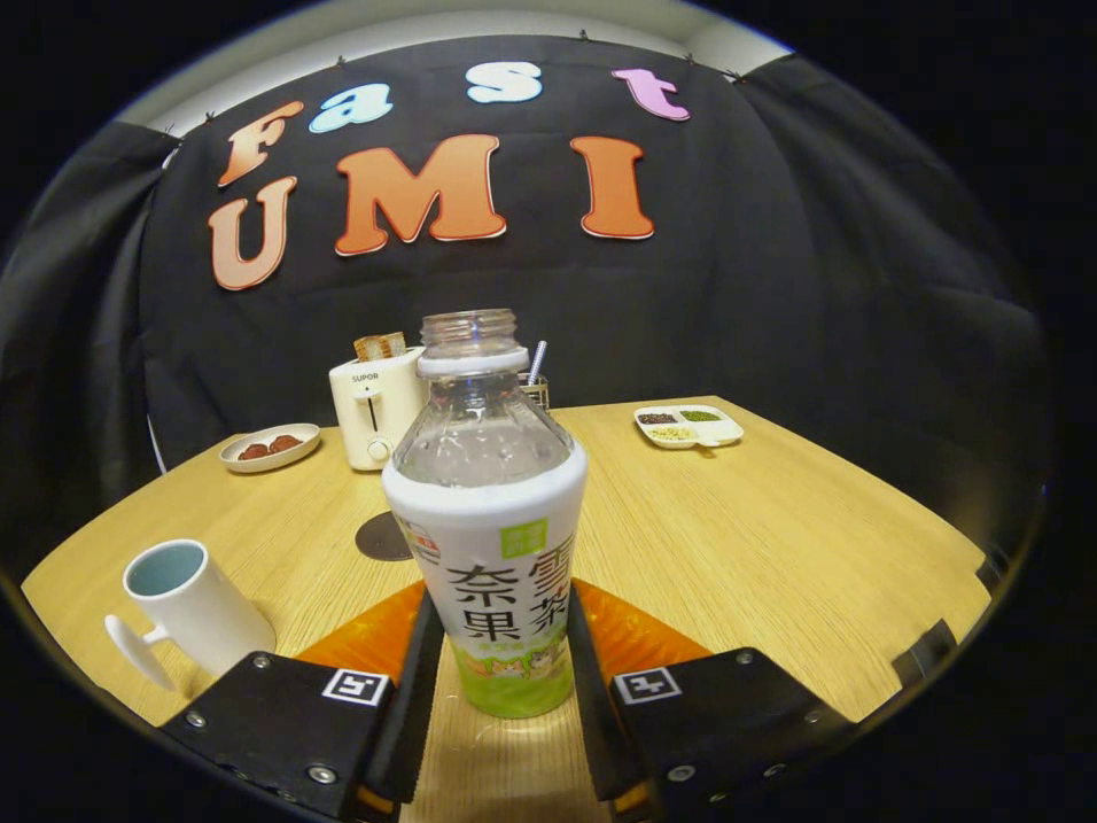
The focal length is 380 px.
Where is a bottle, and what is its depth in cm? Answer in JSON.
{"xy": [488, 466], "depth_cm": 8.5}
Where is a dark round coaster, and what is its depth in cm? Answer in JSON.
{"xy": [381, 537], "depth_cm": 32.9}
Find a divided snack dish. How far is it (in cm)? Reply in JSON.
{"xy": [707, 428], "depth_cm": 47.9}
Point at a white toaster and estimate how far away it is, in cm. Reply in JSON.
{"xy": [381, 391], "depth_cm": 44.9}
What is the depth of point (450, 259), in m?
0.649
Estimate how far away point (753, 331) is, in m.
0.652
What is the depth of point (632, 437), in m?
0.515
